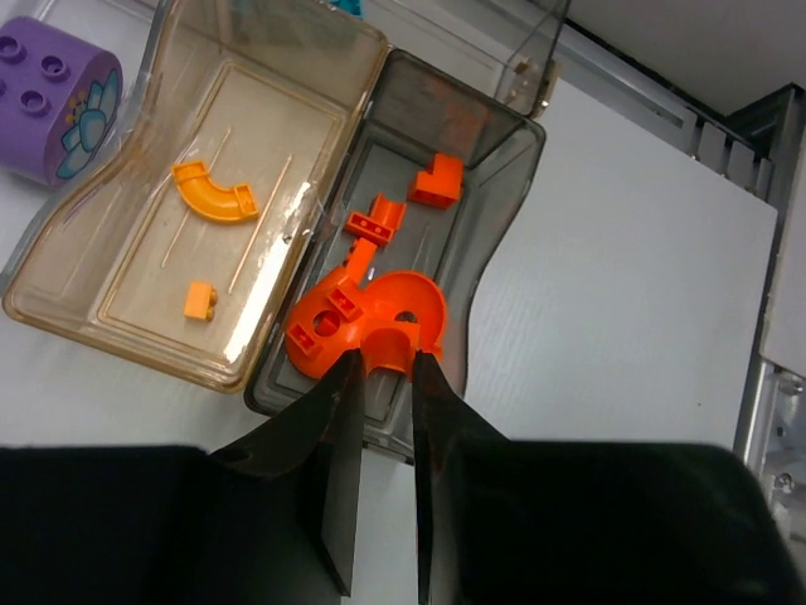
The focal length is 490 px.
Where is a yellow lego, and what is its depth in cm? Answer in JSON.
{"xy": [203, 296], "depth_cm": 21.5}
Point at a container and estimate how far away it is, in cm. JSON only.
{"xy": [249, 95], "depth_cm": 24.8}
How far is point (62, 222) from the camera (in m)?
0.165
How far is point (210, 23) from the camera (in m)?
0.218
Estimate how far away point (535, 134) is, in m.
0.222
